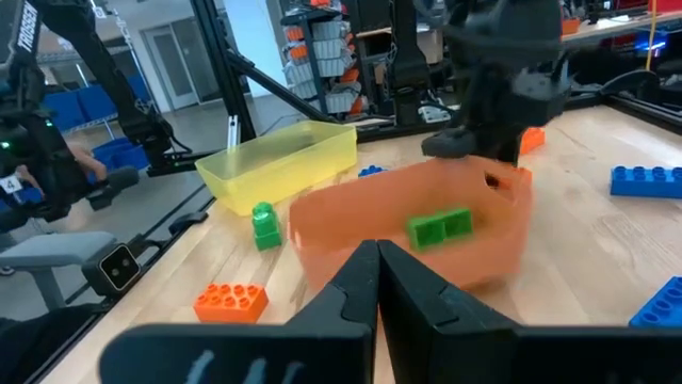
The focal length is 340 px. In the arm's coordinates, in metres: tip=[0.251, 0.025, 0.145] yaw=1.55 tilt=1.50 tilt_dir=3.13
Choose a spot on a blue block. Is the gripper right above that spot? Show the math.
Blue block: at (637, 181)
Spot straight below the gripper: below the picture
Gap right in the picture ≈ 0.280 m
Gap up in the picture ≈ 0.241 m
Picture right, in the arm's axes = (cos(yaw), sin(yaw)) = (cos(1.55), sin(1.55)) = (0.021, 1.000)
Picture up, in the arm's axes = (-sin(yaw), cos(yaw)) = (-1.000, 0.021)
Move = gap right × picture right + gap up × picture up = 0.280 × (0.021, 1.000) + 0.241 × (-1.000, 0.021) = (-0.235, 0.285) m
New position = tip + move = (0.251, 0.025) + (-0.235, 0.285) = (0.016, 0.310) m
Length of the move = √((-0.235)² + 0.285²) = 0.369 m
Lined up (within 0.02 m)? 0.369 ≥ 0.02, so no
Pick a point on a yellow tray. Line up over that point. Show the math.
Yellow tray: at (257, 172)
Spot straight below the gripper: below the picture
Gap right in the picture ≈ -0.161 m
Gap up in the picture ≈ 0.390 m
Picture right, in the arm's axes = (cos(yaw), sin(yaw)) = (cos(1.55), sin(1.55)) = (0.021, 1.000)
Picture up, in the arm's axes = (-sin(yaw), cos(yaw)) = (-1.000, 0.021)
Move = gap right × picture right + gap up × picture up = -0.161 × (0.021, 1.000) + 0.390 × (-1.000, 0.021) = (-0.393, -0.153) m
New position = tip + move = (0.251, 0.025) + (-0.393, -0.153) = (-0.142, -0.128) m
Length of the move = √((-0.393)² + (-0.153)²) = 0.422 m
Lined up before moving (within 0.02 m)? 0.422 ≥ 0.02, so no
